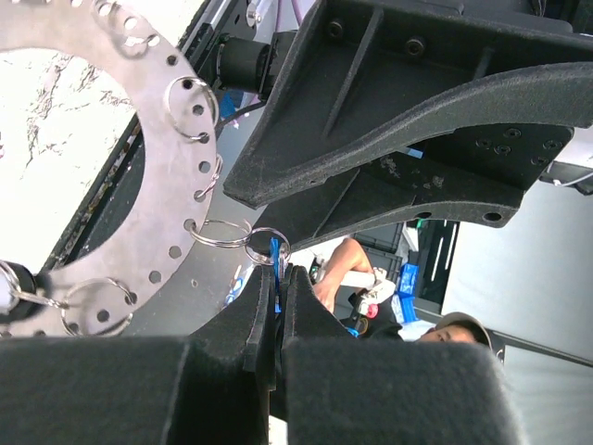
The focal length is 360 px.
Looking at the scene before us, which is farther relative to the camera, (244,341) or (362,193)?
(362,193)

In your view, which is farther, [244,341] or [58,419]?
[244,341]

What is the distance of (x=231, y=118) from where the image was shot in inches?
17.72

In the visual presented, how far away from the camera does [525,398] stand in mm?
2519

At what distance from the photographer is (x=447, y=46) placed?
0.122 m

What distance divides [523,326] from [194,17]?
300.1 cm

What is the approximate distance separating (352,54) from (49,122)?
249mm

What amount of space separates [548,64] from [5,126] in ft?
0.995

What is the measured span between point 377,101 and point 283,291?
0.072 m

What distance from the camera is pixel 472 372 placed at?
32 mm

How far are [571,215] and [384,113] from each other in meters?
3.376

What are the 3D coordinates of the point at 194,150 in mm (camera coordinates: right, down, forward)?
(-60, -44, 208)

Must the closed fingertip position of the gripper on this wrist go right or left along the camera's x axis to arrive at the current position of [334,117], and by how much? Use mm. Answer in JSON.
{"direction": "right", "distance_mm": 19}

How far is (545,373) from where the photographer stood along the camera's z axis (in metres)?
2.541

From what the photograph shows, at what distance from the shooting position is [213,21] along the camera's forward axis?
0.435 metres

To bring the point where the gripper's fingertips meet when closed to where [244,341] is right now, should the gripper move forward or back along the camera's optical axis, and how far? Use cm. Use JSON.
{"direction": "back", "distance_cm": 7.6}

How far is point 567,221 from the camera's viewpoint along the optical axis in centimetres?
277.7

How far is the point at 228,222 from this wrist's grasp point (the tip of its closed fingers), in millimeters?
475

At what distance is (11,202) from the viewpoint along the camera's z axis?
26.0 cm

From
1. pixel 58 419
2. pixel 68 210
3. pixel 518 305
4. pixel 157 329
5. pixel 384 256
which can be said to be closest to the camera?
pixel 58 419

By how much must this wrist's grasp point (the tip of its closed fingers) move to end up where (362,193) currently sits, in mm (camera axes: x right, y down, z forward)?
(36, -34, 17)

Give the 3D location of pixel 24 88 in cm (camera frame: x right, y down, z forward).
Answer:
(-18.8, -9.5, 24.6)

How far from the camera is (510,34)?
11.1 centimetres

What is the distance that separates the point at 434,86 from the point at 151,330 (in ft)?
1.613

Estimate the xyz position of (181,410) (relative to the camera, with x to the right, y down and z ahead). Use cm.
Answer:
(-1.2, 1.8, 3.5)

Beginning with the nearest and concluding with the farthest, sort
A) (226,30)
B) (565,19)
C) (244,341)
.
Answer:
(244,341) < (565,19) < (226,30)

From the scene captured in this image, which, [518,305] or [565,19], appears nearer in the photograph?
[565,19]
